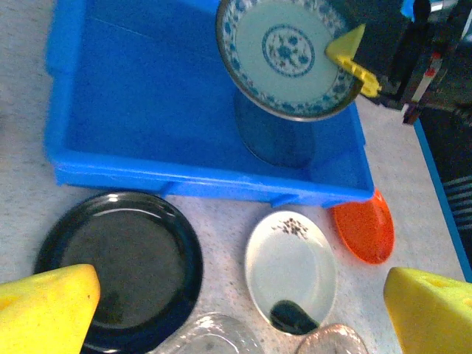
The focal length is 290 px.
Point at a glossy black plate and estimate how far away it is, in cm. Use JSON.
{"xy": [140, 243], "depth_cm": 29.0}
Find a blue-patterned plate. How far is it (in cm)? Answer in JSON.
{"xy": [273, 40], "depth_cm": 27.8}
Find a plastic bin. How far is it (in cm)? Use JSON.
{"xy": [141, 112], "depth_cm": 33.9}
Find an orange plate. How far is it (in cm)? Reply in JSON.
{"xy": [364, 224], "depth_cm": 48.8}
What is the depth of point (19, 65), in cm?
29.1
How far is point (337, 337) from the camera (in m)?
0.384
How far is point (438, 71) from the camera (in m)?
0.214
